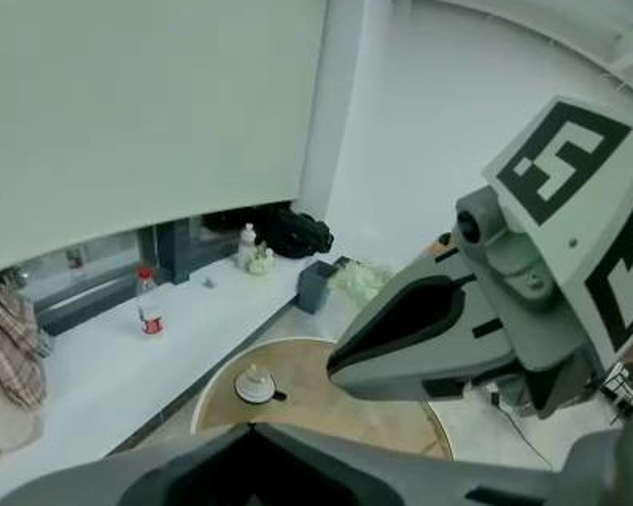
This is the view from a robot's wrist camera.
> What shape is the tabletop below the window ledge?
The tabletop is round.
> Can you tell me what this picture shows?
A grey robot gripper with black-and-white markers reaches over a small wooden table beside a white window ledge that has a few items on it.
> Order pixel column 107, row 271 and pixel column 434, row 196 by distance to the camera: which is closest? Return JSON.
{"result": "pixel column 107, row 271"}
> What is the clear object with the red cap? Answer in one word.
Bottle
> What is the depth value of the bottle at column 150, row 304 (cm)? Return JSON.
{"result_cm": 52.2}
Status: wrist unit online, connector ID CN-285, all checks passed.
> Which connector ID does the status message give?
CN-285
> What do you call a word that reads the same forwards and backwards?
A palindrome
